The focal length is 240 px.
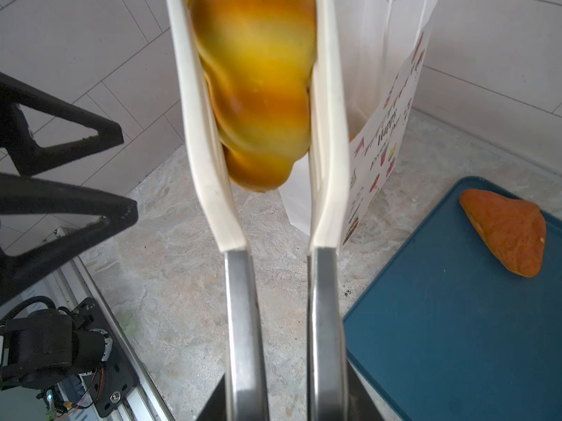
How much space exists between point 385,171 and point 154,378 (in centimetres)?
51.6

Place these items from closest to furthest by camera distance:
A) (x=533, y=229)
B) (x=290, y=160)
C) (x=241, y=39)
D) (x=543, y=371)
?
(x=241, y=39) → (x=290, y=160) → (x=543, y=371) → (x=533, y=229)

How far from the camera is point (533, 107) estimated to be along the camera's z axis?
1.322 feet

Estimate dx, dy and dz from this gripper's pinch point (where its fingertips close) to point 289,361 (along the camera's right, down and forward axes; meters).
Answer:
(0.013, 0.169, 0.272)

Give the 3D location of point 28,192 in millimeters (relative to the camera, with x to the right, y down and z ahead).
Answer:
(-108, -7, 104)

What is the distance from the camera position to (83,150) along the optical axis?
0.190 metres

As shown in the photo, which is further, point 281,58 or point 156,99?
point 156,99

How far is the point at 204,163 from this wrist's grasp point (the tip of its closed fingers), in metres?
0.076

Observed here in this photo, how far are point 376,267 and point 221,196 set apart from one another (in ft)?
1.293

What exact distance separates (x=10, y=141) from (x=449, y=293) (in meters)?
0.515

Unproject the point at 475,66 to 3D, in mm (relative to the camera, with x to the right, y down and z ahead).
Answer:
(341, -235, 427)

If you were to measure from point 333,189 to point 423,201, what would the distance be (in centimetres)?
44.8

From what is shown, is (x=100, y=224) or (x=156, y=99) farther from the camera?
(x=156, y=99)

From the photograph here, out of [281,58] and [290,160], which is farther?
[290,160]

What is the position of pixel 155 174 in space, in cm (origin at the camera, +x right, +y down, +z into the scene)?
(-30.6, -8.0, 58.7)

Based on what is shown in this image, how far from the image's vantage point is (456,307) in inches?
13.72

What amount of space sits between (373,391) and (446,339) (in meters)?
0.129

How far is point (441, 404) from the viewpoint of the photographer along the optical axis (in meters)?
0.303

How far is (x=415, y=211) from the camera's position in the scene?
431 mm

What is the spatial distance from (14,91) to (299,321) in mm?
389

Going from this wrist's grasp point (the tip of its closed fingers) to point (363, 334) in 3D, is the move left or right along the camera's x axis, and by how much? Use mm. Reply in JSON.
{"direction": "right", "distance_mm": 130}

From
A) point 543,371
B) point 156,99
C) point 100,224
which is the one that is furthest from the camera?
point 156,99

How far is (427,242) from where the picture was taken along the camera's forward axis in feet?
1.305

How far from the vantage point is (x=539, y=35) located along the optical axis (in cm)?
35.3

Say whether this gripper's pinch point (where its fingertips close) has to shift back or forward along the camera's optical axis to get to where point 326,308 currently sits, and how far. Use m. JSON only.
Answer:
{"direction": "back", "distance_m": 0.028}

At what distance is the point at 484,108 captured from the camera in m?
0.454

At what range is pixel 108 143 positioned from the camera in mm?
195
